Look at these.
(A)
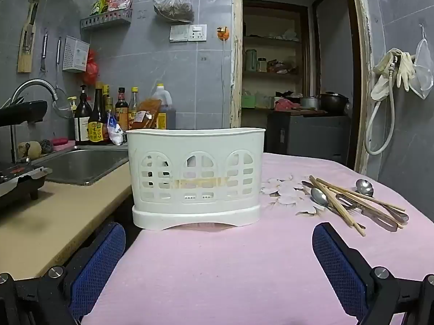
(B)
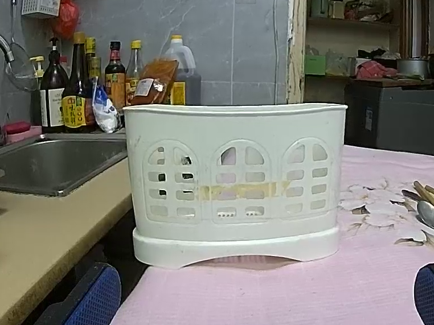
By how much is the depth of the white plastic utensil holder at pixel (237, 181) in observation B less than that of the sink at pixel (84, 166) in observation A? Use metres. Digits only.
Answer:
0.489
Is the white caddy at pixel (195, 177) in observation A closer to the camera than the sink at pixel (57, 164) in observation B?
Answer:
yes
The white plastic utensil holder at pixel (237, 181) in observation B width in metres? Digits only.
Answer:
0.116
